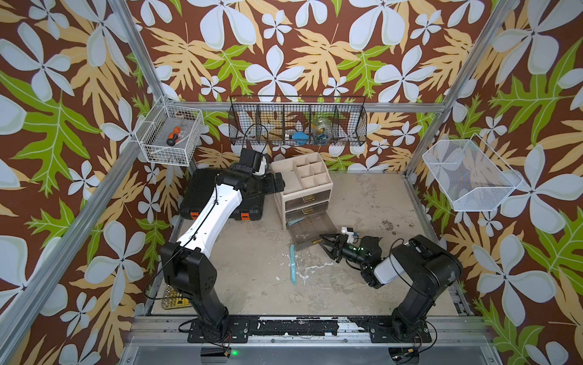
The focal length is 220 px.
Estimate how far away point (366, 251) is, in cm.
72.2
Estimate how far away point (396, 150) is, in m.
1.170
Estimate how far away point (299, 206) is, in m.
0.876
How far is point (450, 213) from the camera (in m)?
0.947
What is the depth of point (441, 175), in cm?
100.0
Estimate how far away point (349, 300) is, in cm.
82.7
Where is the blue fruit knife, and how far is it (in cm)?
(293, 257), 92.0 cm
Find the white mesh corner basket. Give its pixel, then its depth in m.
(473, 176), 0.824 m
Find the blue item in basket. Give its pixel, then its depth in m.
(300, 137), 0.969 m
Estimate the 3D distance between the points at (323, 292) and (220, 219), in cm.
54.1
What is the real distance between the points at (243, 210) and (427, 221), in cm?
88.9
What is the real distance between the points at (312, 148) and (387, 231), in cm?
53.6
